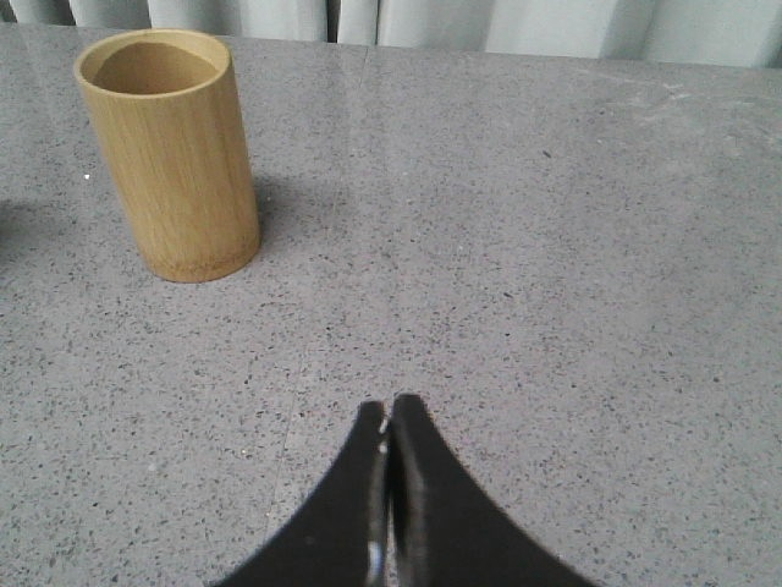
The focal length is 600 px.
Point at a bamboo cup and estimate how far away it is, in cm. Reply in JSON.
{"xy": [197, 140], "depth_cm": 31.3}
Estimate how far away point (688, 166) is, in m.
0.50
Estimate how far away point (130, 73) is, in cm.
34.8
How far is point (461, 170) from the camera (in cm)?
48.3
